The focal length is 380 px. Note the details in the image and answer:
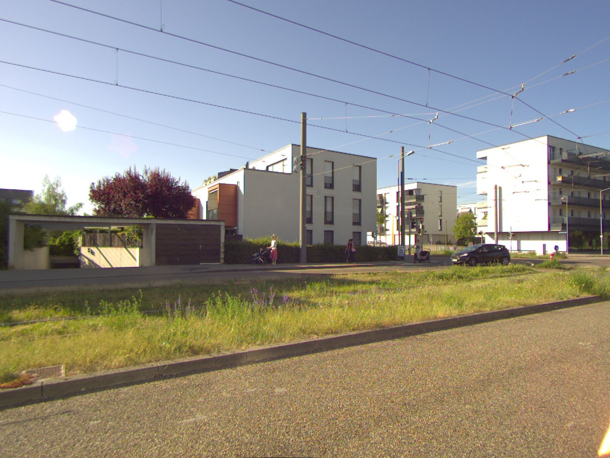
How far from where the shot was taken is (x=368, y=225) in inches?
1382

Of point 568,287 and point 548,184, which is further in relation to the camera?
point 548,184

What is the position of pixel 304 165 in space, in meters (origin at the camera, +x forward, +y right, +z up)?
(31.27, -0.07, 5.08)

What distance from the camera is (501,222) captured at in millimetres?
61404

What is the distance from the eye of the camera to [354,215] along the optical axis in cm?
3439

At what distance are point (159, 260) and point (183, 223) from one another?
2.46 m

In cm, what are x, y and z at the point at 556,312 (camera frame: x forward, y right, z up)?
(765, 492, -157)

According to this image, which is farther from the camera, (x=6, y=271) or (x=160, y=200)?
(x=160, y=200)

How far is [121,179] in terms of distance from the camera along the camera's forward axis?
2873 cm

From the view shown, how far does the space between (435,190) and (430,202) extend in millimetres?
3005

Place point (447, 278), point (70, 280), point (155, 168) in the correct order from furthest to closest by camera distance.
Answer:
1. point (155, 168)
2. point (447, 278)
3. point (70, 280)

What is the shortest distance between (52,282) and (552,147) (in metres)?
65.3

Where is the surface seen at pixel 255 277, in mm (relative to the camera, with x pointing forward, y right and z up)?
(13830, -1854, -1712)

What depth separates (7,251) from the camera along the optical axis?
1722 centimetres

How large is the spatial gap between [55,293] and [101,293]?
1.20 metres

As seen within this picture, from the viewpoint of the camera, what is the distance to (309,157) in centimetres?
3147

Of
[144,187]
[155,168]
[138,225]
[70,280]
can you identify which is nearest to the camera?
[70,280]

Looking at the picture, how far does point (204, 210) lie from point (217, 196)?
28.7 ft

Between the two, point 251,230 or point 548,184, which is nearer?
point 251,230

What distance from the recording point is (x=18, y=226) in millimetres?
18788

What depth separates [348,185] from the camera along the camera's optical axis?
3373cm

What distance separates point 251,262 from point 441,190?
6832cm

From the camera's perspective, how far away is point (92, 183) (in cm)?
3162
